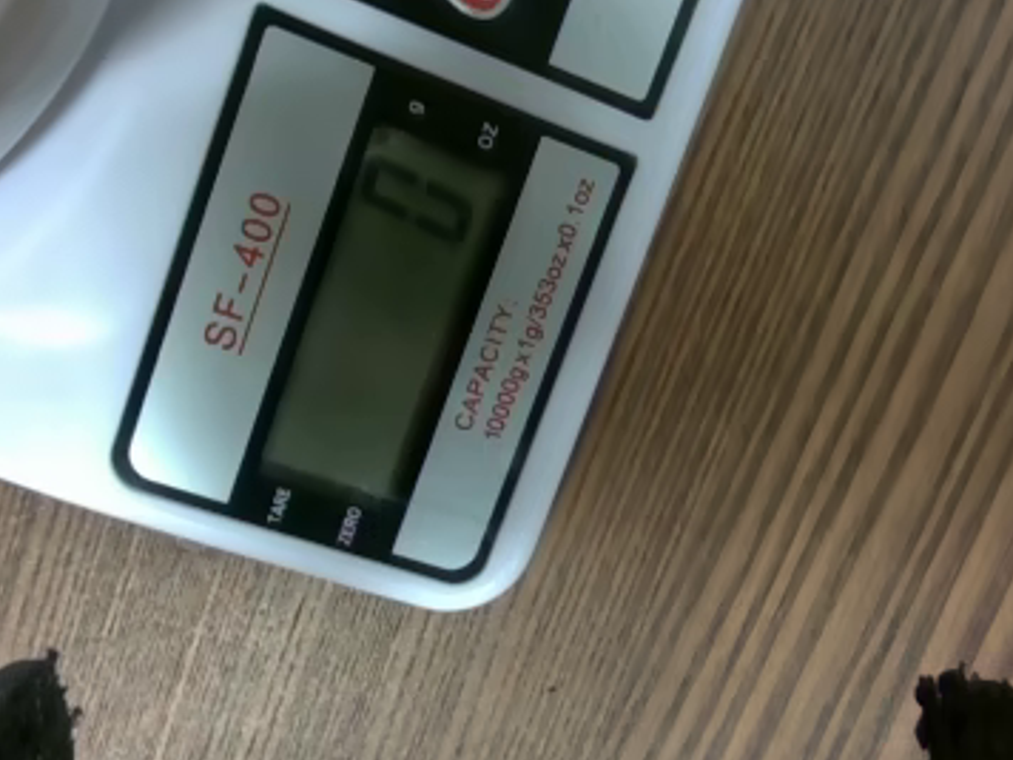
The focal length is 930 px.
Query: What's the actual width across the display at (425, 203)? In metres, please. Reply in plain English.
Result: Width-wise, the display at (425, 203) comes in at 0.021 m.
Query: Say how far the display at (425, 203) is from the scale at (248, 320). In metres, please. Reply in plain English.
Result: distance from the display at (425, 203) to the scale at (248, 320) is roughly 0.029 m
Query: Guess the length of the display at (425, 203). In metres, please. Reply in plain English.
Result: The estimated length of the display at (425, 203) is 0.050 m.
